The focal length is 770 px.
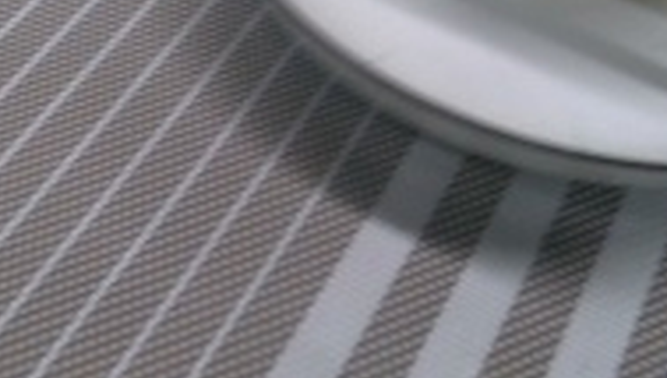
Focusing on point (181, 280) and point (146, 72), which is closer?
point (181, 280)

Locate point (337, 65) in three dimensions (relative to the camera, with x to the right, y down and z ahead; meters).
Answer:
(0.000, -0.025, 0.157)

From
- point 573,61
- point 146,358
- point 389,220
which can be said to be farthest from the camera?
point 573,61

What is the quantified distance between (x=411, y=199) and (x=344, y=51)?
0.129 ft

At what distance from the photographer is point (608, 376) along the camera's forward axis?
0.510 feet

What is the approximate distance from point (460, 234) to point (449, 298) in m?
0.015

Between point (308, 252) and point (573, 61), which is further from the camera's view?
point (573, 61)

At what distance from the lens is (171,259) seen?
157 mm

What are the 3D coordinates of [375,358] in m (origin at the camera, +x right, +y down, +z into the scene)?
(0.008, 0.033, 0.151)

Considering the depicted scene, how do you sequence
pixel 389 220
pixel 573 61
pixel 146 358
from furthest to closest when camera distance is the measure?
pixel 573 61 > pixel 389 220 > pixel 146 358

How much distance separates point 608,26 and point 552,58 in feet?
0.060

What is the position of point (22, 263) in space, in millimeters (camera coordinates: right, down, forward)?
(-65, 15, 152)

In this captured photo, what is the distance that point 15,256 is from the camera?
153 millimetres

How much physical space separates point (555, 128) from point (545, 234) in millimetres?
23

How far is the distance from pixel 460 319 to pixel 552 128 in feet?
0.155

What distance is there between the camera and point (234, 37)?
0.624 ft

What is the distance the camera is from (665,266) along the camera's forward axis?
0.170 m

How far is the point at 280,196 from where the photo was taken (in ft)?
0.551

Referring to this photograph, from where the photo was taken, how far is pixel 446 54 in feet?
0.605

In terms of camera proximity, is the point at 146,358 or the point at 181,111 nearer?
the point at 146,358

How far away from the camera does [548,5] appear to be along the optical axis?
0.646 ft

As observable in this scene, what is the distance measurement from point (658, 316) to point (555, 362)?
25 mm

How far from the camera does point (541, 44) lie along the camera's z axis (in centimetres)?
19.0
